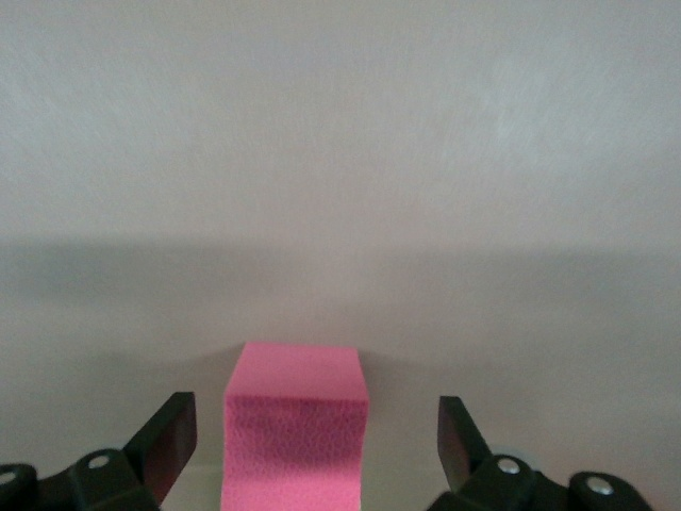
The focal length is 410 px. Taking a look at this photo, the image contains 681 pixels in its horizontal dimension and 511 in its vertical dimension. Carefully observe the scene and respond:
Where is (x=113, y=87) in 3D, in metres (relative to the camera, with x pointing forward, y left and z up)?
(0.191, 0.108, 0.081)

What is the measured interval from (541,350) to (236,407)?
165 mm

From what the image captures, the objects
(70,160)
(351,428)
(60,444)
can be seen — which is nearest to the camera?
(351,428)

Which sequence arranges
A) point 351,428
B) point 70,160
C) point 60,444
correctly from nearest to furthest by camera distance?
point 351,428 < point 70,160 < point 60,444

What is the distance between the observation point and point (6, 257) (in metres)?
0.202

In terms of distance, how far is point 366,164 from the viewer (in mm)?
204

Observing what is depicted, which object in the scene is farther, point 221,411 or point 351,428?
point 221,411

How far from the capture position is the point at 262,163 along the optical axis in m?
0.201

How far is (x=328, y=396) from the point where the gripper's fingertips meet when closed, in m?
0.010

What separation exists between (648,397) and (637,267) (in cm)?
7.8

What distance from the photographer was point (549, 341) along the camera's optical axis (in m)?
0.226

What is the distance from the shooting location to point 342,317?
0.215m

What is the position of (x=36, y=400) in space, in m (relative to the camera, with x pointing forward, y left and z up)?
(0.216, 0.162, -0.074)

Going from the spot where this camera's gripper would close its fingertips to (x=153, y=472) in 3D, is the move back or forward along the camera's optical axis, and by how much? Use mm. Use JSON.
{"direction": "back", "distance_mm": 47}

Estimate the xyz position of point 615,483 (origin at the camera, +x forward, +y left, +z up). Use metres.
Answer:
(0.095, -0.063, -0.052)

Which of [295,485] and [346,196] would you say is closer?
[295,485]

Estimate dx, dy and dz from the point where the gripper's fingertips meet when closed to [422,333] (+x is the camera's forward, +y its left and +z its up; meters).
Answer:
(0.055, -0.052, 0.023)

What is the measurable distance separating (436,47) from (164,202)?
152 mm

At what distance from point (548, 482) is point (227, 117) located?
0.190 metres

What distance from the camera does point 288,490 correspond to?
0.546ft

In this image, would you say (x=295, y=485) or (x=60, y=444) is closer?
(x=295, y=485)

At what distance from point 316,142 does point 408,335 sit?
0.361 feet

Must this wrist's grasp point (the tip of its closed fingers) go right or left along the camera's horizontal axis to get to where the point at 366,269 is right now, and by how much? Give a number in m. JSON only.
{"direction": "right", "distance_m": 0.022}

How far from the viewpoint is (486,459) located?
10.9cm

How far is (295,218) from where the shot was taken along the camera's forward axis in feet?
0.675

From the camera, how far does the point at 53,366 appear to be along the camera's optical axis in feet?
0.700

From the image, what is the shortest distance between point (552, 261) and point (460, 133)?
0.276 feet
